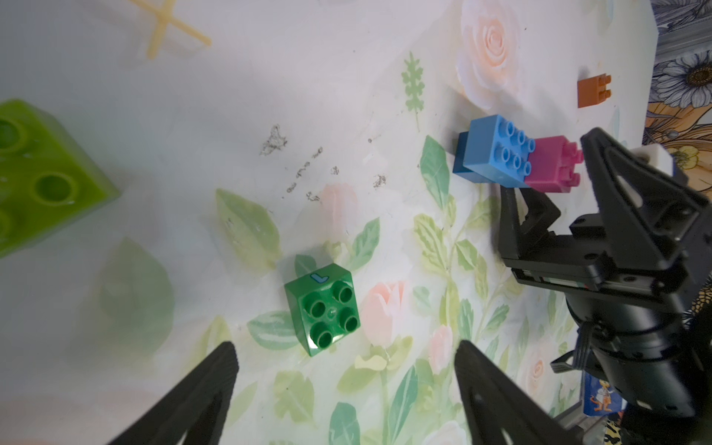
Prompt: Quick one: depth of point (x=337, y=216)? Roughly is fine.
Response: 0.15 m

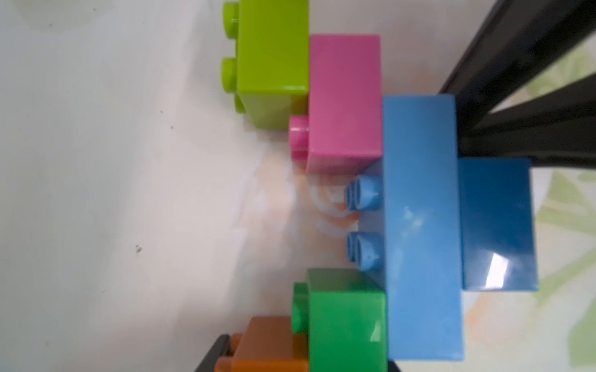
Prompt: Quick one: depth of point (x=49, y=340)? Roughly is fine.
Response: 0.11 m

